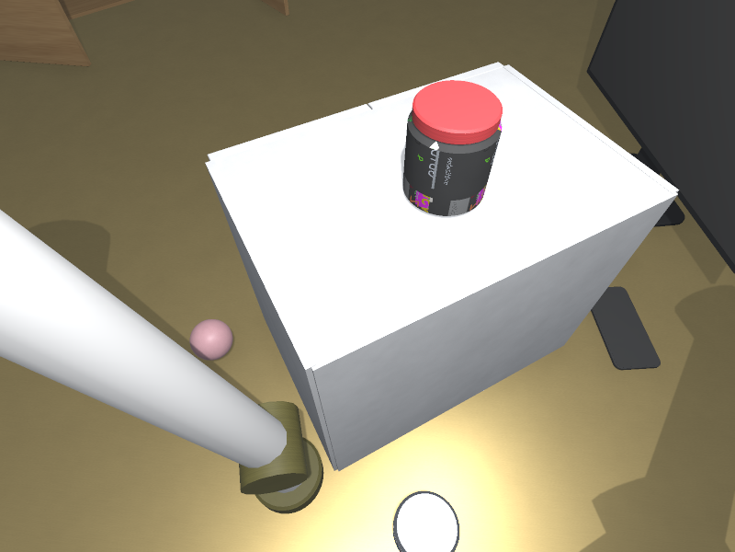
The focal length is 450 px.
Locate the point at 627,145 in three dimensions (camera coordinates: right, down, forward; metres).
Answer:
(0.620, -0.310, 1.064)

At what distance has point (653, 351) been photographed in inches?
29.13

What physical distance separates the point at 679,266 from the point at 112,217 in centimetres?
113.9

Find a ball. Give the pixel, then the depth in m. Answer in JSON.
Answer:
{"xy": [210, 339], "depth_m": 0.699}

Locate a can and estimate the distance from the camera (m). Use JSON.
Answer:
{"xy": [425, 523], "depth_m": 0.572}

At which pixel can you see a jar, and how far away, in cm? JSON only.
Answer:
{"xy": [450, 146], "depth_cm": 38.7}

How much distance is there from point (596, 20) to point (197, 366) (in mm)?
1646

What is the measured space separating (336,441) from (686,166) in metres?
0.762

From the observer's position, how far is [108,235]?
91.0 cm

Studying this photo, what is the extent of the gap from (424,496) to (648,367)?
42.9 centimetres

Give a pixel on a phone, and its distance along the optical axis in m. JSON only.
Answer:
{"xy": [624, 331], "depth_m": 0.762}

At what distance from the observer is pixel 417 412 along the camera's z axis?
614 millimetres

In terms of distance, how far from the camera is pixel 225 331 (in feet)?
2.354

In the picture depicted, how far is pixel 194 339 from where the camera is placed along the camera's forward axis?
27.67 inches

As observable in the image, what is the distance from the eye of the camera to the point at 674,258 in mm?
865

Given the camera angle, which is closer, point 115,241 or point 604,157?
point 604,157

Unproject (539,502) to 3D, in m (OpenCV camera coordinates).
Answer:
(0.238, 0.312, 0.617)

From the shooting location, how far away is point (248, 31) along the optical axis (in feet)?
4.606

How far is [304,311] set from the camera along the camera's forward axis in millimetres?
393

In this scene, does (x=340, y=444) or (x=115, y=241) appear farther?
(x=115, y=241)

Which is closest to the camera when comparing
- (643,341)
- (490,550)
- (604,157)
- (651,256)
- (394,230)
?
(394,230)
